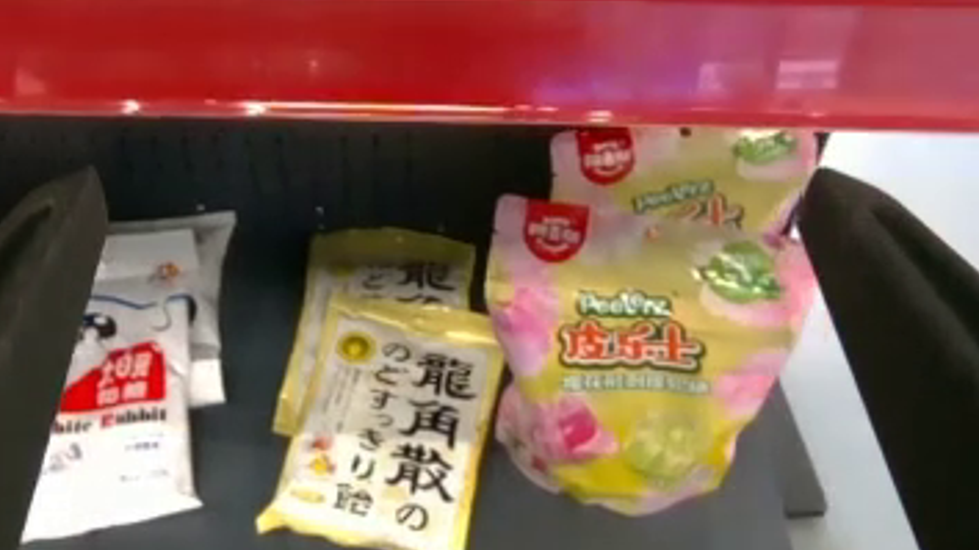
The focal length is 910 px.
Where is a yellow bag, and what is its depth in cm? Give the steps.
Position in the image: (377, 482)
Edges: (308, 409), (481, 448)
Apparent size = √((481 - 308)² + (448 - 409)²) = 177 px
Physical size ≈ 11.9 cm
Distance from the camera = focal length × physical size / apparent size = 910 × 11.9 / 177 = 61.2 cm
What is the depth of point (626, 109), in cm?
26.3
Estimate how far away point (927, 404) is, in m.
0.097
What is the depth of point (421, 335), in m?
0.663
